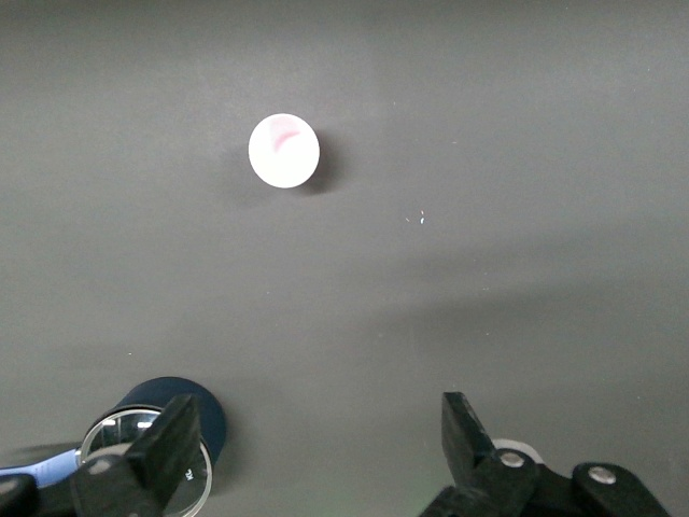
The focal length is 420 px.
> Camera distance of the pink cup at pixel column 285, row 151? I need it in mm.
About 487 mm.
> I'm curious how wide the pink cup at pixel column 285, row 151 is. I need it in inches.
About 3.1 in.
